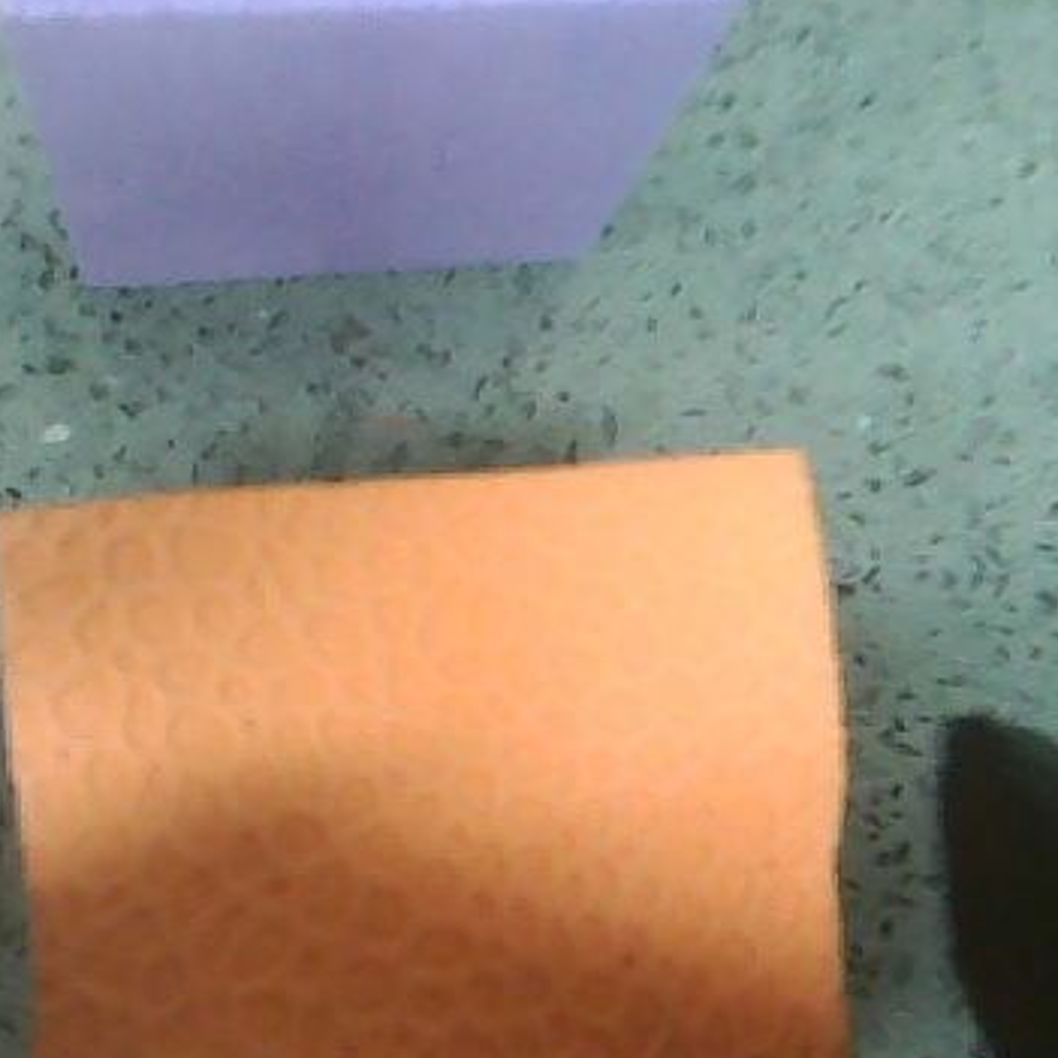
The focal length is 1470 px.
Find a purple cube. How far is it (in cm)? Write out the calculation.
Pixel: (311, 55)
Endpoints: (19, 61), (706, 61)
Apparent span = 706 - 19 = 687 px
Physical span ≈ 5.9 cm
Distance = focal length · physical span / apparent span = 1470 · 5.9 / 687 = 12.6 cm
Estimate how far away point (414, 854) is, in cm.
10.1
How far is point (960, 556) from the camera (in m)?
0.177
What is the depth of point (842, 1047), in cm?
10.1
